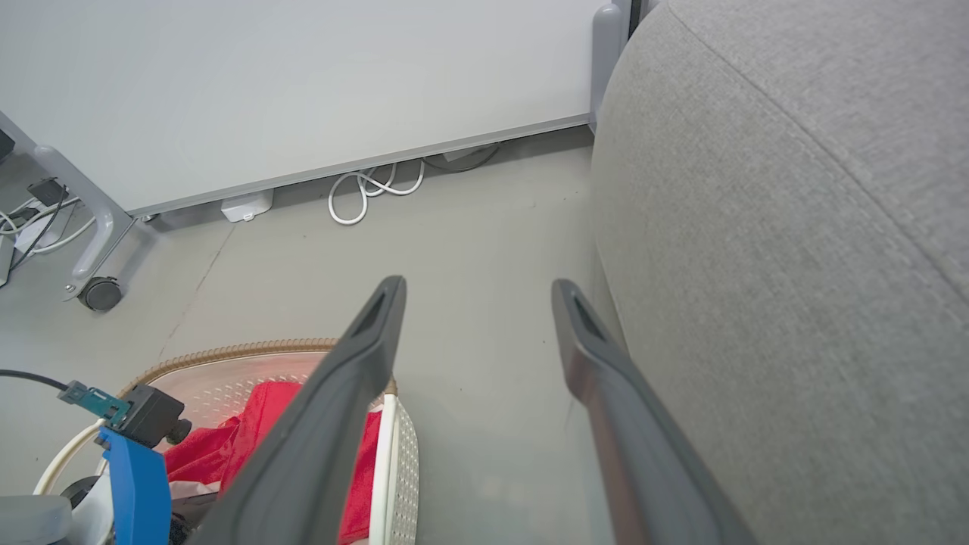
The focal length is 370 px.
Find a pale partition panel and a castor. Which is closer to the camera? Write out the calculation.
Pale partition panel: pixel (303, 91), depth ≈ 57.1 cm
Castor: pixel (99, 294), depth ≈ 63.9 cm
Compare the depths: 57.1 < 63.9
Closer to the camera: pale partition panel
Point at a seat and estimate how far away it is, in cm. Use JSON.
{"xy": [795, 228], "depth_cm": 13.6}
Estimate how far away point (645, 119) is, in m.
0.242
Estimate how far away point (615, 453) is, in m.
0.063
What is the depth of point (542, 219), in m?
0.614
